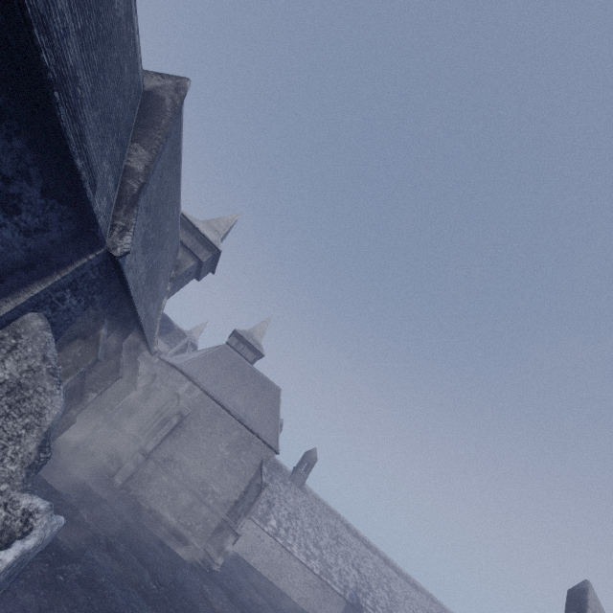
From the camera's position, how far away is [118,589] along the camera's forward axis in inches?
408

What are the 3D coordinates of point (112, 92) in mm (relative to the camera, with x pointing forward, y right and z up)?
(7496, -4744, 5236)

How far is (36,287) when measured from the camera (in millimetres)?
7512

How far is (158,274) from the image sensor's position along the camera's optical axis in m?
16.8

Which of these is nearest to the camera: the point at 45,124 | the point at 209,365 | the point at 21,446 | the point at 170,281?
the point at 45,124

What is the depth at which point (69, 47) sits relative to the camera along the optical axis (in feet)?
16.6

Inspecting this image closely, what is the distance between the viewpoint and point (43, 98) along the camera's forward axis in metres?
5.09

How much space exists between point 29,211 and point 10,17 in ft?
11.6

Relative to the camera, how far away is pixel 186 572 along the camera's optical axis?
15969mm

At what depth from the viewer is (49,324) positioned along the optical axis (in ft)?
29.2

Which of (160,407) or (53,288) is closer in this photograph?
(53,288)

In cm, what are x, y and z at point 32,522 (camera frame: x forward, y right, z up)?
(634, -568, -447)

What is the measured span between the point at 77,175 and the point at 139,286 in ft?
19.9

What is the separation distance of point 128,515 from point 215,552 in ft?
18.9

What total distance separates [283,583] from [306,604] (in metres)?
3.09

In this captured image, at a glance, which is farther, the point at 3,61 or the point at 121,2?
the point at 121,2

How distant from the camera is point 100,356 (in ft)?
36.6

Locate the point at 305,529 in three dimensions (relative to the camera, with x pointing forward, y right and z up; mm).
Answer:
(33844, -159, -24590)

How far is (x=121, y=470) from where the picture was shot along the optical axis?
18.9 m

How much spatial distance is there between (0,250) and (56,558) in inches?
372

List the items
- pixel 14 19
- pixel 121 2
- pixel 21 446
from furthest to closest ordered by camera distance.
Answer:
pixel 121 2
pixel 21 446
pixel 14 19

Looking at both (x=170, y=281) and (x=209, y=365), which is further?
(x=209, y=365)

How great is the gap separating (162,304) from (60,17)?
17825mm
